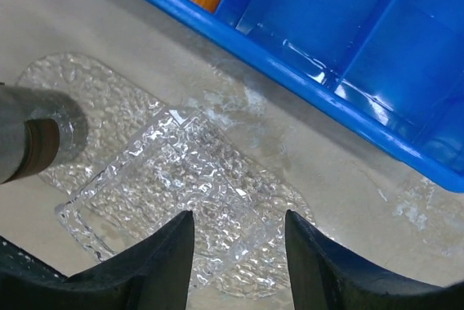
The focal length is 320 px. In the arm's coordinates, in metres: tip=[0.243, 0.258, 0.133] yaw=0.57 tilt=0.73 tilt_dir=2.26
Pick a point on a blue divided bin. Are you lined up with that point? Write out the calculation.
Blue divided bin: at (392, 55)
Spot straight below the gripper: (256, 177)
Gap right in the picture ~ 0.101 m
Gap up in the picture ~ 0.093 m
Picture right, in the arm's axes = (cos(yaw), sin(yaw)) = (cos(0.57), sin(0.57)) = (0.842, 0.540)
Picture up, in the arm's axes = (-sin(yaw), cos(yaw)) = (-0.540, 0.842)
Move = gap right * picture right + gap up * picture up = 0.101 * (0.842, 0.540) + 0.093 * (-0.540, 0.842) = (0.035, 0.133) m
Target = tip + move = (0.243, 0.258) + (0.035, 0.133) = (0.278, 0.391) m
Distance to move = sqrt(0.035**2 + 0.133**2) = 0.138 m
Lined up (within 0.02 m)? 0.138 >= 0.02, so no
